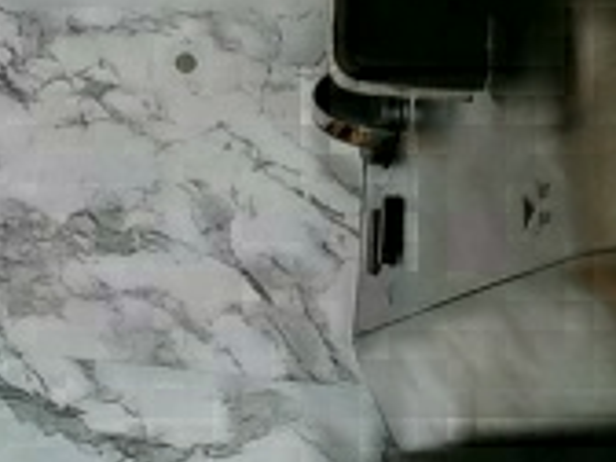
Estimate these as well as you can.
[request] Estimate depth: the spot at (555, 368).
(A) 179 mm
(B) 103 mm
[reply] A
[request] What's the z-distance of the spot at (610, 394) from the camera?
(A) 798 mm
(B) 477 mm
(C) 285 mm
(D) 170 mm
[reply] D
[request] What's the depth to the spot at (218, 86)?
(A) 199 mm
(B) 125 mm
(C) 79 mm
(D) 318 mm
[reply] D
